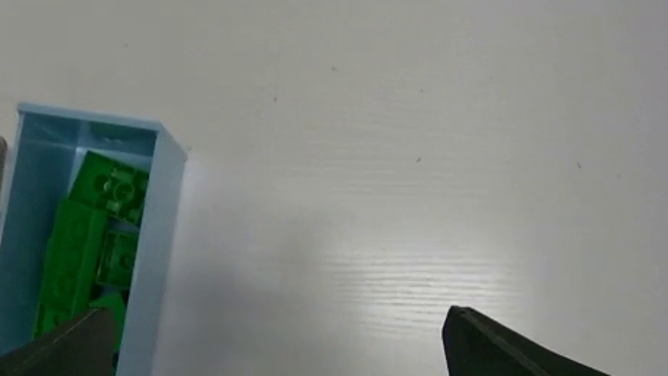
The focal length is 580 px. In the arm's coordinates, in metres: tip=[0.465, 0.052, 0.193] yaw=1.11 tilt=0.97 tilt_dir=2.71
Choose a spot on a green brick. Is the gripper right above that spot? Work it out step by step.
Green brick: pixel (113, 186)
Going straight down, the gripper lands at: (292, 307)
Offset right in the image ~ -0.103 m
Offset up in the image ~ 0.071 m
Image right, in the arm's axes = (cos(yaw), sin(yaw)) = (cos(1.11), sin(1.11)) = (0.445, 0.896)
Image up, in the arm's axes = (-sin(yaw), cos(yaw)) = (-0.896, 0.445)
Move = offset right * image right + offset up * image up = -0.103 * (0.445, 0.896) + 0.071 * (-0.896, 0.445) = (-0.109, -0.061) m
Goal = tip + move = (0.465, 0.052) + (-0.109, -0.061) = (0.356, -0.009) m
Distance to move = sqrt((-0.109)**2 + (-0.061)**2) = 0.125 m
Lined up (within 0.02 m)? 0.125 >= 0.02, so no
